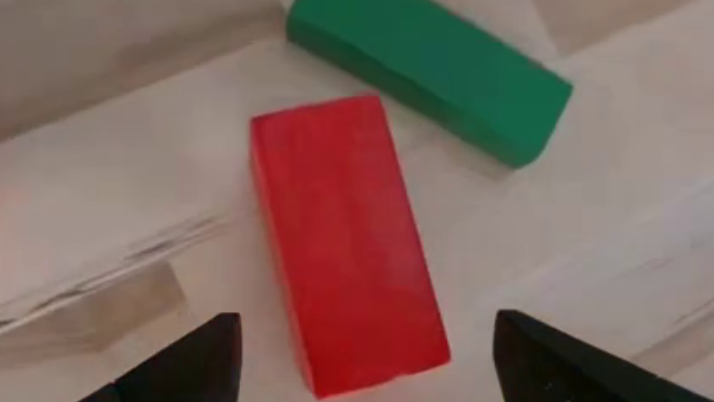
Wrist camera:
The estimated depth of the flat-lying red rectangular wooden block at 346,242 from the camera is 11.6 centimetres.
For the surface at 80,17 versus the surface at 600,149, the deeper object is the surface at 600,149.
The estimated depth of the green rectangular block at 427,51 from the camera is 14.3 centimetres.
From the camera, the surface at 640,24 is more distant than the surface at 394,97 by 2.3 centimetres.
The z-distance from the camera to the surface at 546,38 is 16.8 centimetres.
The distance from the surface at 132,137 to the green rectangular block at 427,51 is 7.8 centimetres.
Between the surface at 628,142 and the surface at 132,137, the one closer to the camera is the surface at 132,137.
